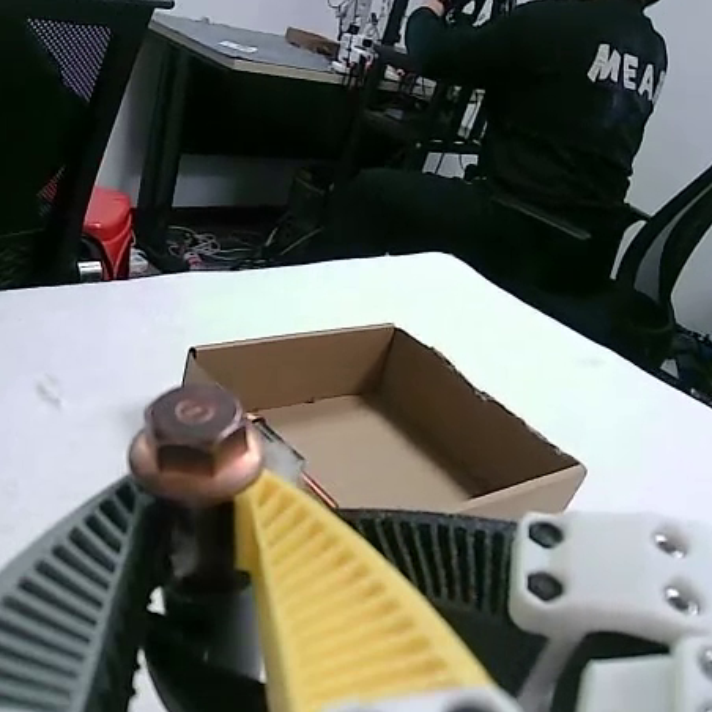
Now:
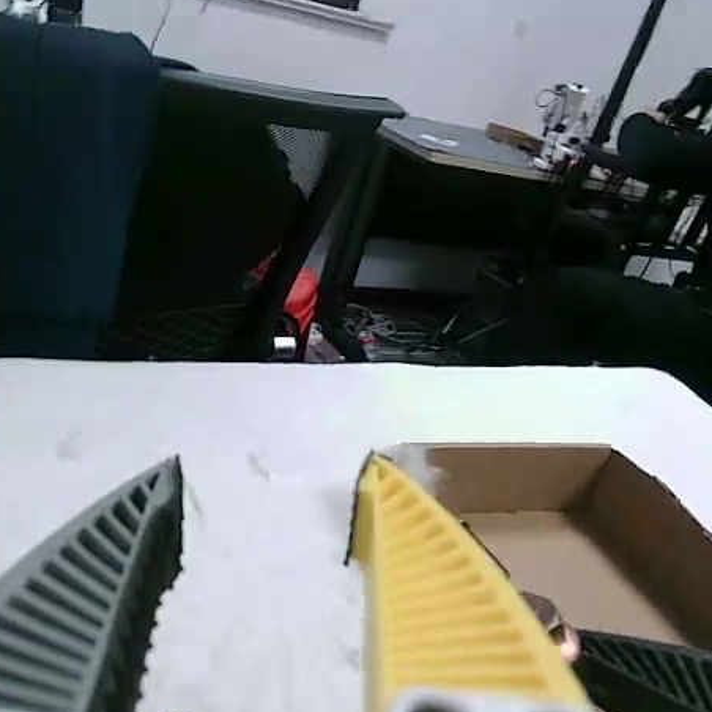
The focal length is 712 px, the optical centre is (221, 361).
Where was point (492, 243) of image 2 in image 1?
[302, 151]
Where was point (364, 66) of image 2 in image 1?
out of view
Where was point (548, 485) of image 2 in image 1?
[341, 371]
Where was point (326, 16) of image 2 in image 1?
out of view
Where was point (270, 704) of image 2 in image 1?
hidden
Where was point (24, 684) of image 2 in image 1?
on the gripper
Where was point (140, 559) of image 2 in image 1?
on the gripper
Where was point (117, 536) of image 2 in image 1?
on the gripper
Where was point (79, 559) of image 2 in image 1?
on the gripper
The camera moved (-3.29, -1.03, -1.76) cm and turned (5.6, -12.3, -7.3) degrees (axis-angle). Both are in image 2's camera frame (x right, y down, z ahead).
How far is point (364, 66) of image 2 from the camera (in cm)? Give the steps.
In image 1: out of view, so can't triangulate
Estimated depth ~ 210.5 cm
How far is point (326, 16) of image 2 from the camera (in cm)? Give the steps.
In image 1: out of view, so can't triangulate
Estimated depth ~ 201.9 cm
